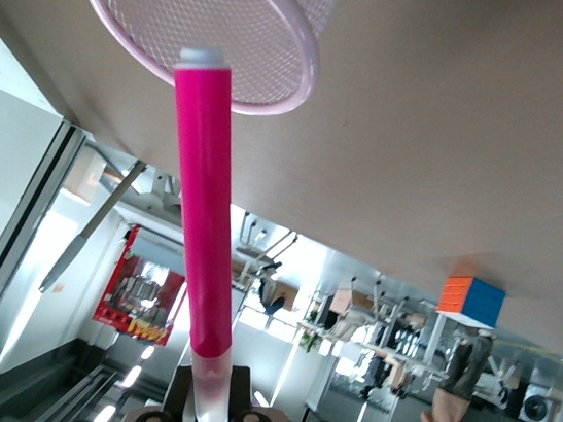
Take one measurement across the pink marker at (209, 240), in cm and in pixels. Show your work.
True span ≈ 1.3 cm
Opposite edges: (184, 241), (230, 240)
Span in pixels = √((230 - 184)² + (241 - 240)²) = 46 px
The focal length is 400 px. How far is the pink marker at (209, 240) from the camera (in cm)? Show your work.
Distance = focal length · true span / span in pixels = 400 · 1.3 / 46 = 11.3 cm
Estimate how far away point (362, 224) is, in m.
0.595
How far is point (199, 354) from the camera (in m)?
0.127
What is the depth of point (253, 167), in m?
0.561
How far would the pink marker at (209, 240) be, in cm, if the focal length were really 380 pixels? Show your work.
Distance = focal length · true span / span in pixels = 380 · 1.3 / 46 = 10.7 cm
